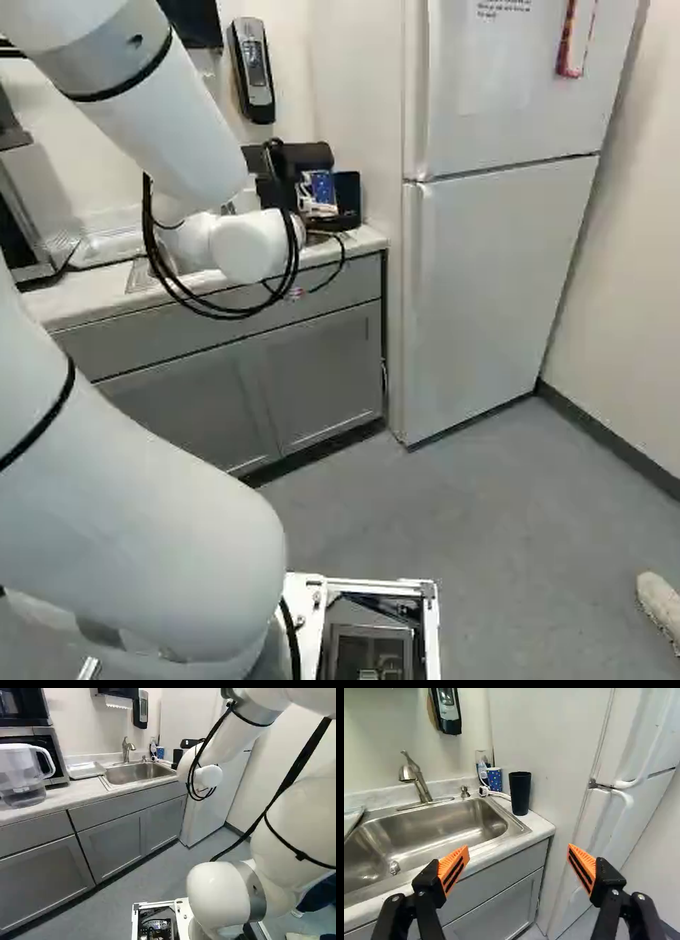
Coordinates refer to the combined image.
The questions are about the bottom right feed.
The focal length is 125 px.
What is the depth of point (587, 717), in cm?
28.2
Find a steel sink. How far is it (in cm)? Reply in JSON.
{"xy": [433, 825], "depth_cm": 64.7}
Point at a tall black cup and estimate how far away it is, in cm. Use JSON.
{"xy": [520, 793], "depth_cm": 47.6}
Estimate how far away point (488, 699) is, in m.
0.66
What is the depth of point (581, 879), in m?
0.14
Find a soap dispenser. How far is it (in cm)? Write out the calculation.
Position in the image: (445, 709)
Edges: (434, 712), (459, 709)
Span in the image = sqrt((459 - 434)^2 + (712 - 709)^2) = 25 px
Physical span: about 11.0 cm
Distance from the camera = focal length * physical span / span in the image = 125 * 11.0 / 25 = 55.0 cm
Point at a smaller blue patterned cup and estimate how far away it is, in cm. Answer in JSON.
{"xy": [495, 779], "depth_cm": 71.1}
